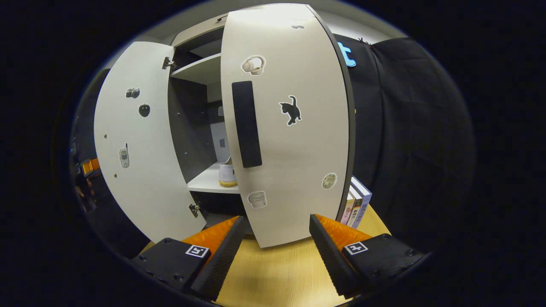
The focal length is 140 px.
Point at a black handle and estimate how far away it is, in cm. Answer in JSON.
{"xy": [241, 88], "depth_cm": 20.6}
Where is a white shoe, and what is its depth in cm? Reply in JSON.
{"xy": [226, 174], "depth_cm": 37.3}
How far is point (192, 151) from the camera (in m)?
0.442
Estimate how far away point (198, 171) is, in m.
0.468
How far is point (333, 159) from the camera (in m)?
0.286
